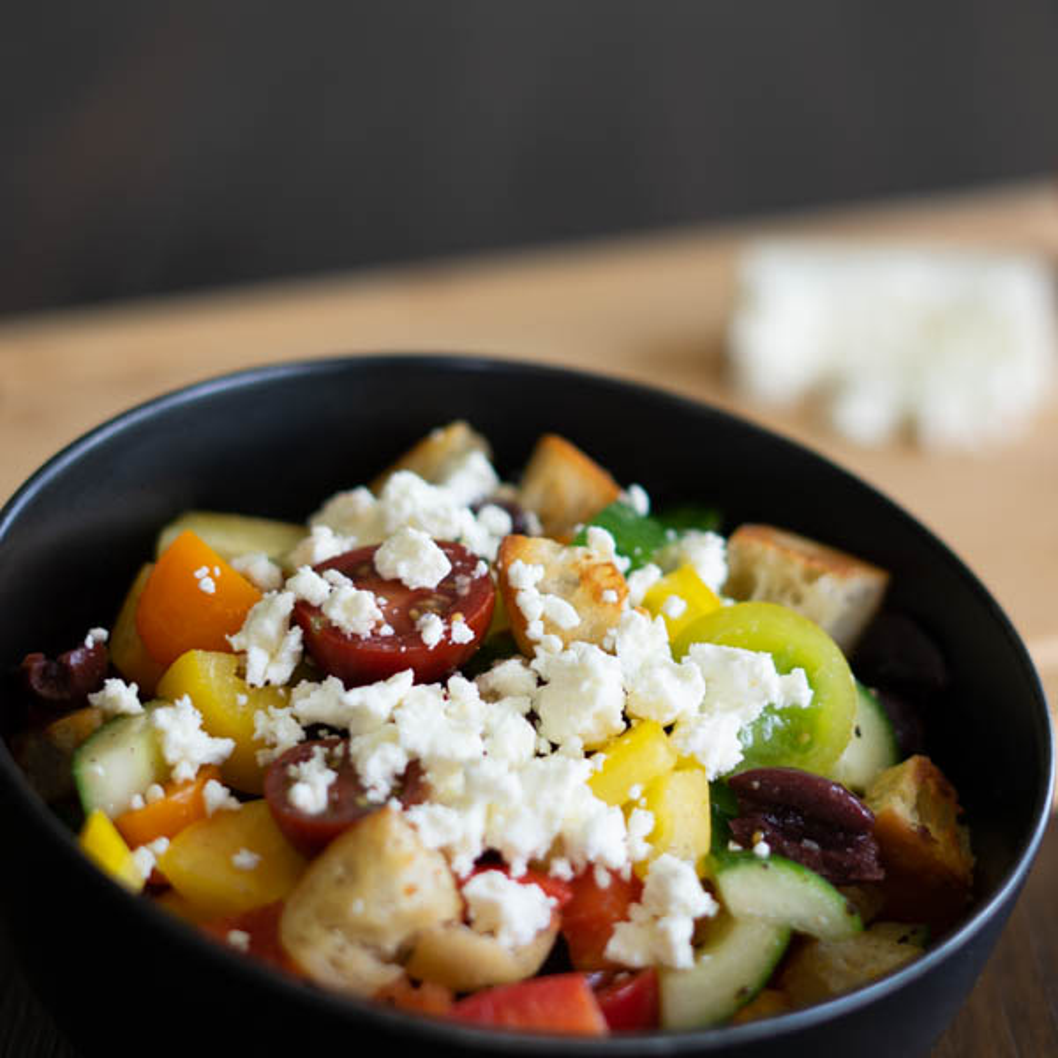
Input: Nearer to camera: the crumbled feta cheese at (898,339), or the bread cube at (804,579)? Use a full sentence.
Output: Between the crumbled feta cheese at (898,339) and the bread cube at (804,579), the one that comes first in depth is the bread cube.
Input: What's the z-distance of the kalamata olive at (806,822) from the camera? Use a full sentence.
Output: By my estimate, the kalamata olive at (806,822) is 31.2 centimeters from the camera.
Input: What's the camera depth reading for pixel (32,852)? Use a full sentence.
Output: The camera sees pixel (32,852) at a depth of 28.2 centimeters.
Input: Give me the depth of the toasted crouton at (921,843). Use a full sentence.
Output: From where the picture was taken, the toasted crouton at (921,843) is about 31.7 centimeters away.
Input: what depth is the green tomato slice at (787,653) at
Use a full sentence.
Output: Relative to the camera, the green tomato slice at (787,653) sits at a depth of 33.1 centimeters.
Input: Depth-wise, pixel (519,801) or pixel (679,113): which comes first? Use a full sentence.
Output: Pixel (519,801) and pixel (679,113) differ in depth, and the closer of them is pixel (519,801).
